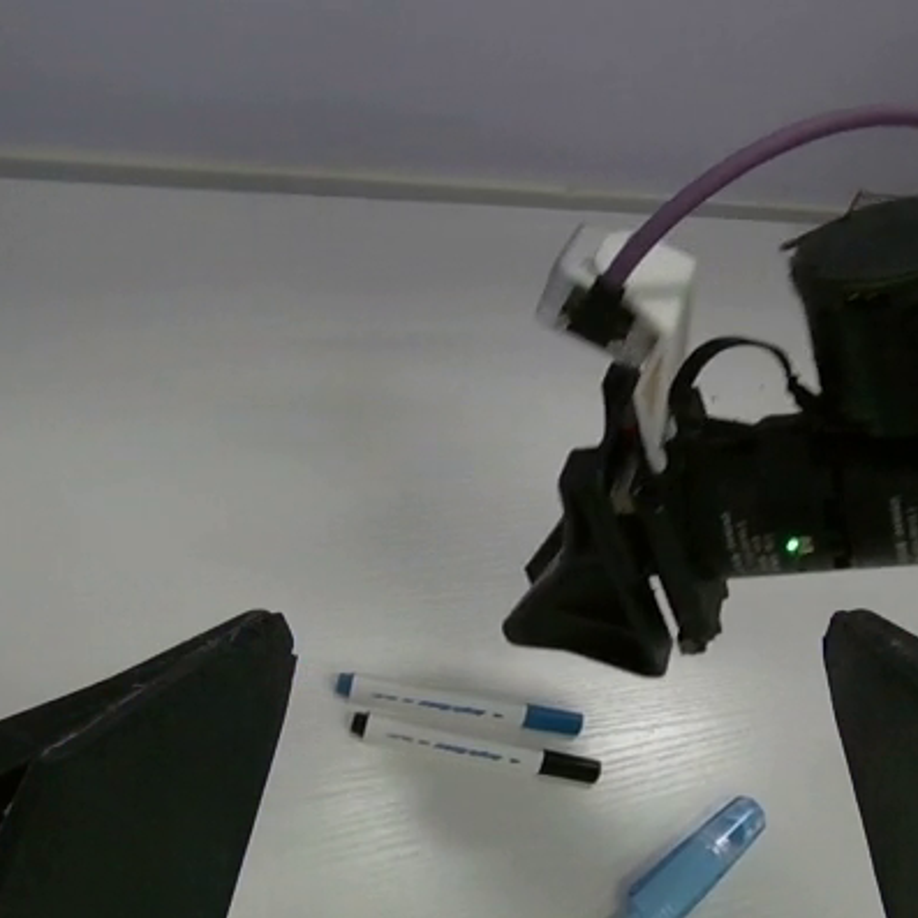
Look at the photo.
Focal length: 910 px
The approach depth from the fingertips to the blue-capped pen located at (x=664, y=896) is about 48 mm.
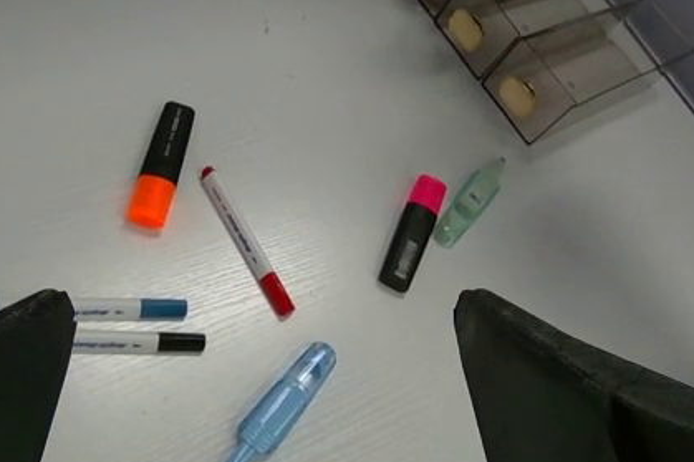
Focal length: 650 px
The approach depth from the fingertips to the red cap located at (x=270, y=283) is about 171 mm.
